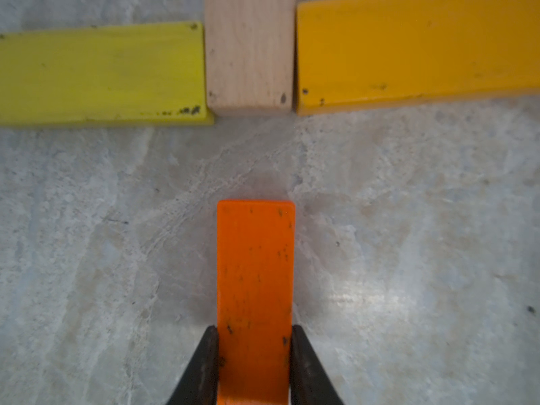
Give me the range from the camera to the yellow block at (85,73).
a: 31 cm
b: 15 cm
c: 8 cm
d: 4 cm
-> c
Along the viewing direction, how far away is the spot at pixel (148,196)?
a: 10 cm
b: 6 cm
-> a
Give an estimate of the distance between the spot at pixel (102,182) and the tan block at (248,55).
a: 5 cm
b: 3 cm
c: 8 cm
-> c
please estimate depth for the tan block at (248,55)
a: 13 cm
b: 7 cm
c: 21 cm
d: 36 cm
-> b
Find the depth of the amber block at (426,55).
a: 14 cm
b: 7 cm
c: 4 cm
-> b
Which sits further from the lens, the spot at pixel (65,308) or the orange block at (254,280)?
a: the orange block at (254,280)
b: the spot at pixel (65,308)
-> b
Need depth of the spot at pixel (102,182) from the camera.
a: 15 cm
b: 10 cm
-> b
